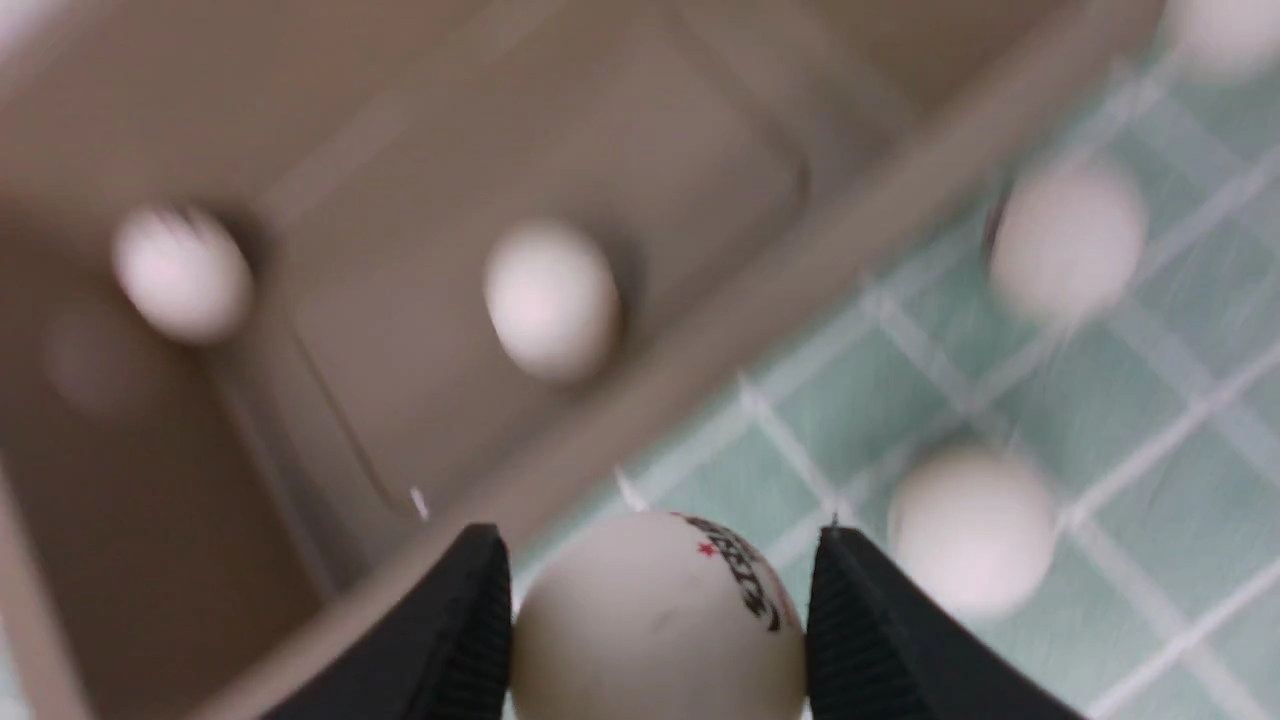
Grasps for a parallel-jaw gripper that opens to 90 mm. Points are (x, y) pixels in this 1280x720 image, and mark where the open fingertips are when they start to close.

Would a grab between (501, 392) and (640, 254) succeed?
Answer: Yes

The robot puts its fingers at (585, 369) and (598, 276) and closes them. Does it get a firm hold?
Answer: No

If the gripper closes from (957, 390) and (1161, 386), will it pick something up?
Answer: No

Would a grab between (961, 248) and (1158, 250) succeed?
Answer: Yes

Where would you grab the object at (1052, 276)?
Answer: [[946, 218], [1166, 301]]

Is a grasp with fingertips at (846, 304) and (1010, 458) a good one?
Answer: No

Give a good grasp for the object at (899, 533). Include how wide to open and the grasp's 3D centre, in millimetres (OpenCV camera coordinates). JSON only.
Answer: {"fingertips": [[880, 448], [1068, 616]], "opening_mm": 63, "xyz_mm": [88, 42, 243]}

